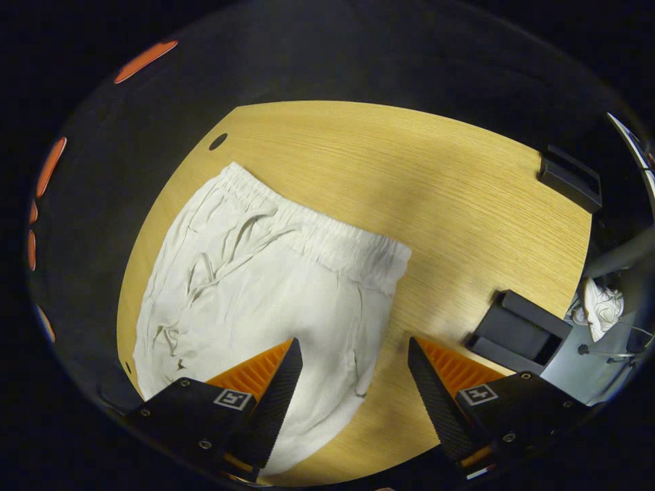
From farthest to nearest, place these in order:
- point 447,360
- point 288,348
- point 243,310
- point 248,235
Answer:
point 248,235 > point 243,310 > point 288,348 > point 447,360

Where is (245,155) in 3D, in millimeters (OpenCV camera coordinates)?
(-131, -160, 303)

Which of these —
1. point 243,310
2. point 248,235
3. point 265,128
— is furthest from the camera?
point 265,128

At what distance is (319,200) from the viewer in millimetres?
214

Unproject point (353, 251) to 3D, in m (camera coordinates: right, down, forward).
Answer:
(0.020, 0.005, 0.171)

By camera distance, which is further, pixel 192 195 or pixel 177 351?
pixel 192 195

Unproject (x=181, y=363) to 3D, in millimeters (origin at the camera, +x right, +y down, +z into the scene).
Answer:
(-214, 186, 217)

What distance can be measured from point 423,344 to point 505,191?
16.5 centimetres

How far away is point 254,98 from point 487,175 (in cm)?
59.4

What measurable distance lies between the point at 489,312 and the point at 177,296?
0.361m

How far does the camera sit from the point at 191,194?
0.335 metres

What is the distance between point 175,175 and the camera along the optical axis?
415 millimetres

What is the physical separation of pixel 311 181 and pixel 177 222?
0.233 metres

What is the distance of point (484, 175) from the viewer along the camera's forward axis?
0.157 m

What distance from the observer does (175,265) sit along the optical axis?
27.7 centimetres

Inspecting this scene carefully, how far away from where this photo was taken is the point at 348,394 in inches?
5.32

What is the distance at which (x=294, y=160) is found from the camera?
252mm

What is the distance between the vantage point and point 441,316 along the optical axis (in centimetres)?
13.8

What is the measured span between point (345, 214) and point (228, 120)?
1.495 ft

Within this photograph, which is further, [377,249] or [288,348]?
[377,249]

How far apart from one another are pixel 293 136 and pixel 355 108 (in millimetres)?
100

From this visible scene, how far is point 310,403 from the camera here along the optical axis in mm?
141

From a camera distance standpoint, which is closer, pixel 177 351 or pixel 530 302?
pixel 530 302
